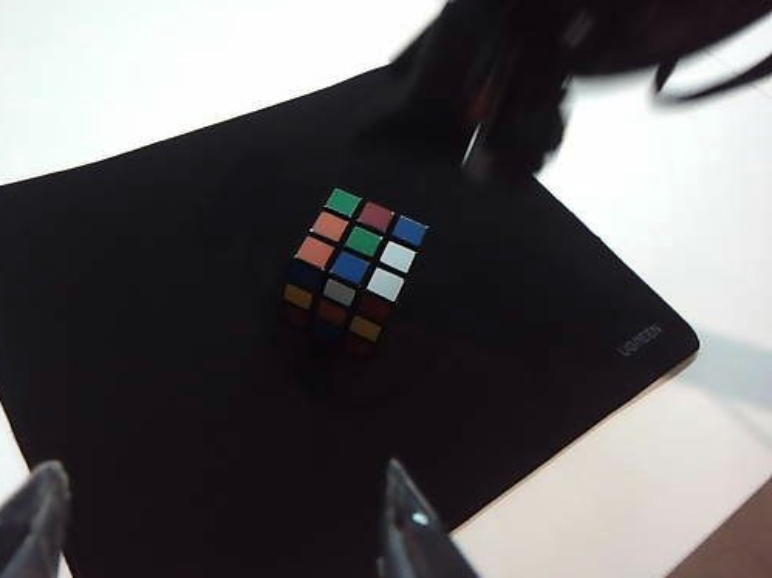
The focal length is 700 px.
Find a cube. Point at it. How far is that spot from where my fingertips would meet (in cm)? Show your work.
Where the fingertips would meet: at (221, 493), depth ≈ 9.5 cm
Cube: at (358, 252), depth ≈ 35.6 cm
Forward = object depth - fingertip depth = 35.6 - 9.5 = 26.1 cm
Right of the fingertips ≈ 4.4 cm
Down from the fingertips ≈ -1.7 cm
Distance = sqrt(forward^2 + right^2 + down^2) = sqrt(26.1^2 + 4.4^2 + (-1.7)^2) = 26.5 cm
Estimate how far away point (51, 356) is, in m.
0.358
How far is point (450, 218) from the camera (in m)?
0.458
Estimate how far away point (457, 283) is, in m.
0.425
